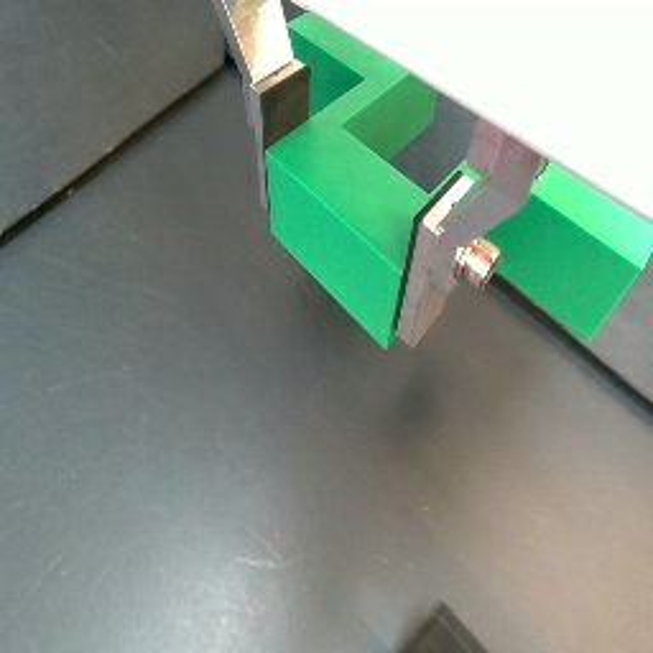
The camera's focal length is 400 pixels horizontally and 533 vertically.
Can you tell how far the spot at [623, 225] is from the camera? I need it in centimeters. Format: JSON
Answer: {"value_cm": 13.9}
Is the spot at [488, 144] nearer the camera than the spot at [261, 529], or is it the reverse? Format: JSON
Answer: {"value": "spot at [488, 144]"}
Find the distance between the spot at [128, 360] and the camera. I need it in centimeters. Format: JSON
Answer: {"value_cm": 21.4}
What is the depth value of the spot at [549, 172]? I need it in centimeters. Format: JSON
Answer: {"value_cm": 15.0}
